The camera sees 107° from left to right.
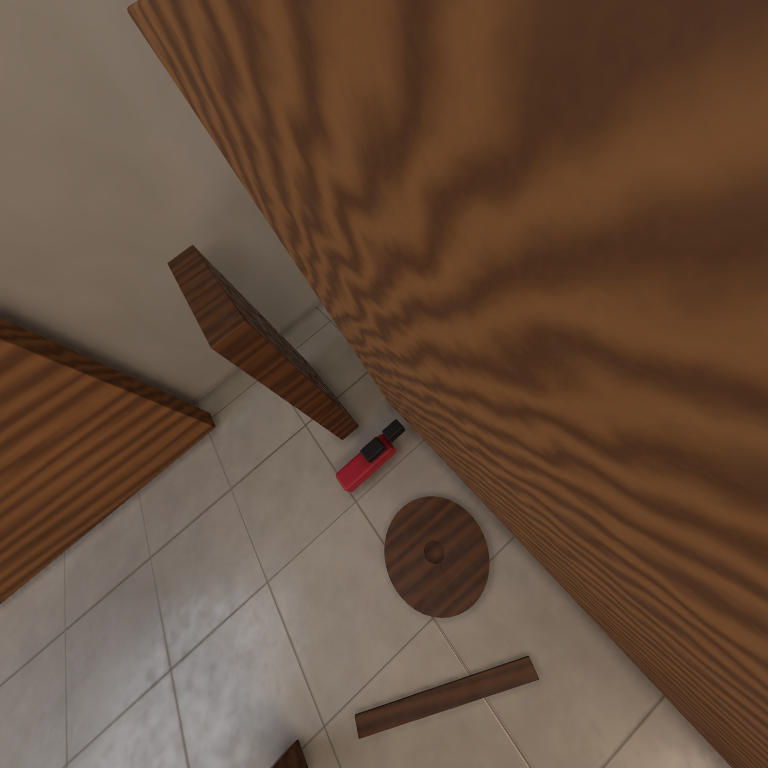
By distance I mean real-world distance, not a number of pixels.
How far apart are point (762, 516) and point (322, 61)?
273mm

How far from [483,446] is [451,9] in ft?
1.320

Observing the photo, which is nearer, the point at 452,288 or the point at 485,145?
the point at 485,145

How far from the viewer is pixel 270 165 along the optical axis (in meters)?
0.299

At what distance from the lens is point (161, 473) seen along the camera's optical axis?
1484mm

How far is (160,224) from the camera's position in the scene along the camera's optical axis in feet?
3.548

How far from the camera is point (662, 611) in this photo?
28.4 centimetres

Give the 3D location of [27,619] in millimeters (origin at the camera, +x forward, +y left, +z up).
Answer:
(1311, 1658, -1095)

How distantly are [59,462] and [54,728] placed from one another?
991 mm

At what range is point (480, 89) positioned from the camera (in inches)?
3.43

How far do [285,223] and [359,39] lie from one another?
372 millimetres

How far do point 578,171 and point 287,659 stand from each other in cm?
138.8

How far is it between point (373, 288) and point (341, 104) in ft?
0.557

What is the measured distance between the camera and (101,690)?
108.2cm

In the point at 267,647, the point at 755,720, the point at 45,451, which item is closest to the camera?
the point at 755,720

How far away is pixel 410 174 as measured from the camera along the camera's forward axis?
0.138 meters

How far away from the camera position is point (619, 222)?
0.269 feet

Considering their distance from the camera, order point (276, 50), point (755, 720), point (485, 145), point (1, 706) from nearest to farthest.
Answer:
point (485, 145), point (276, 50), point (755, 720), point (1, 706)

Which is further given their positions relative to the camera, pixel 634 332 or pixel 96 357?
pixel 96 357

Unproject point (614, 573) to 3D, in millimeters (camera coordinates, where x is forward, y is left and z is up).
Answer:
(325, -266, -219)

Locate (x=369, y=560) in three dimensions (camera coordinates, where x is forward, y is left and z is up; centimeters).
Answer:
(102.9, 5.3, -64.4)

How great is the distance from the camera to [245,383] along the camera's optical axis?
1612 millimetres

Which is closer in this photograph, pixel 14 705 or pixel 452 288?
pixel 452 288
